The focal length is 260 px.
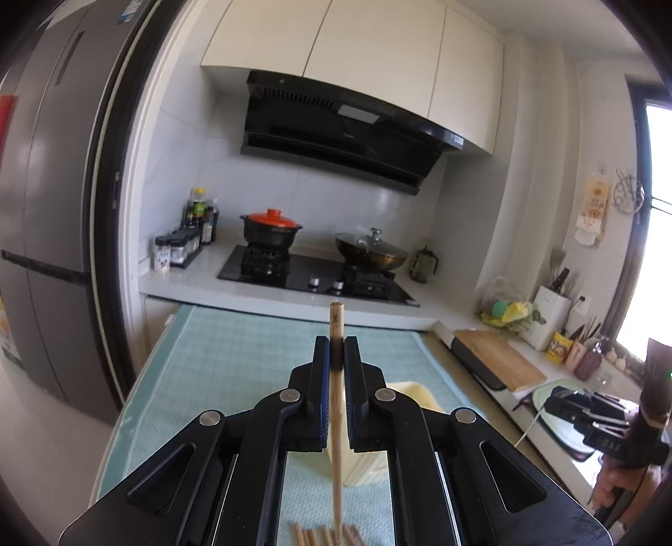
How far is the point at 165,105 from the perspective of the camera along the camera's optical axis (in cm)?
50.3

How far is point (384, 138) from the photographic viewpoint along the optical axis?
1001 millimetres

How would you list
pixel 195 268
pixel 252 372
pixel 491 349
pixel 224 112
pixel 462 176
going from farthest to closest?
1. pixel 462 176
2. pixel 224 112
3. pixel 195 268
4. pixel 491 349
5. pixel 252 372

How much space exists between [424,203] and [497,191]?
0.48 metres

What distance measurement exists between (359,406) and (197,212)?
1.13 meters

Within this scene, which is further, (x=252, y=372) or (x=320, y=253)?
(x=320, y=253)

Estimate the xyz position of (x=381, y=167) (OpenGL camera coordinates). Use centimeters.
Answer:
(22.1, 51.5, -112.1)

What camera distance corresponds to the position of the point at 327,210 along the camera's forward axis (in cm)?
126.1

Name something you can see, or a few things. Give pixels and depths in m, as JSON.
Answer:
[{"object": "teal mat", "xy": [235, 357], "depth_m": 0.547}, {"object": "wooden chopstick", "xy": [337, 403], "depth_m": 0.114}]

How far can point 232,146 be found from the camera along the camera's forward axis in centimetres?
104.7

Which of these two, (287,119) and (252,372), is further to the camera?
(287,119)

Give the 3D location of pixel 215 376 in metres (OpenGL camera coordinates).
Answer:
(-0.245, -0.203, -0.472)

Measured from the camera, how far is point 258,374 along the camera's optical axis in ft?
1.70

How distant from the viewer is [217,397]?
422 millimetres

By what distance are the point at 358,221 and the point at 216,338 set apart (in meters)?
0.94

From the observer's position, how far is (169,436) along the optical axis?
30.0 cm

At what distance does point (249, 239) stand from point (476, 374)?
0.90m

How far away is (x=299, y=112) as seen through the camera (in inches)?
34.78
